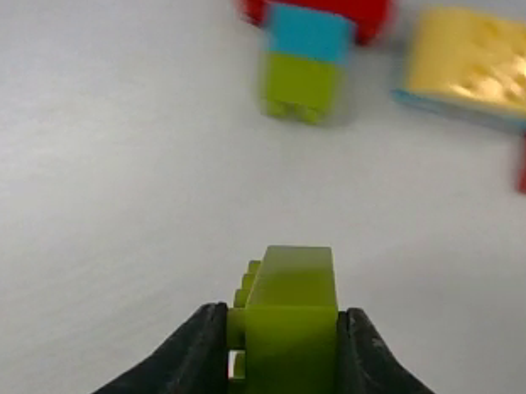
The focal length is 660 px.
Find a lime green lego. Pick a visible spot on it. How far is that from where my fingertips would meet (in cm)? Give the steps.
Where the fingertips would meet: pixel (276, 322), depth: about 14.9 cm
Lime green lego: pixel (298, 85), depth: about 26.2 cm
Forward = object depth - fingertip depth = 26.2 - 14.9 = 11.3 cm
Right of the fingertips: about 0.5 cm
Down from the fingertips: about -8.1 cm
Total distance = sqrt(forward^2 + right^2 + down^2) = sqrt(11.3^2 + 0.5^2 + (-8.1)^2) = 13.9 cm
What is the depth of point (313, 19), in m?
0.259
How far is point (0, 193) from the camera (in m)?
0.292
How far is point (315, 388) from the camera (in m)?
0.142
